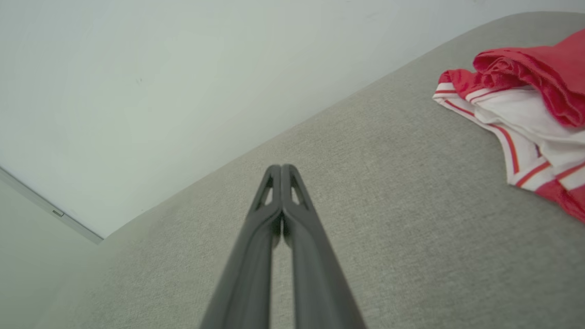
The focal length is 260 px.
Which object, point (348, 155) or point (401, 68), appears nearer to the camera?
point (348, 155)

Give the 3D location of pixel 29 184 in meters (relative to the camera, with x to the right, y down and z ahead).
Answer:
(-0.965, 0.076, 0.841)

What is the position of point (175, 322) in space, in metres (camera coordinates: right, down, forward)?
(-0.125, 0.169, 0.263)

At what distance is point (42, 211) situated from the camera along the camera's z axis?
85.8 centimetres

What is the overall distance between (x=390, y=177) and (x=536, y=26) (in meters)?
0.307

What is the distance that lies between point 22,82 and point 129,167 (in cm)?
36.7

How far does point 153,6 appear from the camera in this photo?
54.0cm

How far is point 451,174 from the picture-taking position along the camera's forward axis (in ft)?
0.728

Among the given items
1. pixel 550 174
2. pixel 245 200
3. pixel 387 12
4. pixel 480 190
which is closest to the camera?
pixel 550 174

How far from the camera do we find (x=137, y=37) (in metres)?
0.576

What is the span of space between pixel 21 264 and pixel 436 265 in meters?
1.168

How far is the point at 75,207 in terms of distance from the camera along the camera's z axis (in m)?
0.900

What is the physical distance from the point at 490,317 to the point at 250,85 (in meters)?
0.609

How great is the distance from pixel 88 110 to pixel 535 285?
93.0 centimetres

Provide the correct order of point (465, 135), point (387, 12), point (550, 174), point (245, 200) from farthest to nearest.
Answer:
point (387, 12) > point (245, 200) > point (465, 135) > point (550, 174)

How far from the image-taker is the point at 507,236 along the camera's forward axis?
17.1 centimetres

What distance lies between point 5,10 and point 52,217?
705 millimetres

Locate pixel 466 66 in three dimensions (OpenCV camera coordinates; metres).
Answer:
(0.223, -0.126, 0.326)

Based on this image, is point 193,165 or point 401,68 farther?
point 193,165

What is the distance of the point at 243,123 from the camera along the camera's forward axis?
2.267 ft

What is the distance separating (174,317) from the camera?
0.271m

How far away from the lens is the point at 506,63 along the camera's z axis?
217 millimetres

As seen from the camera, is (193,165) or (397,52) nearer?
(397,52)
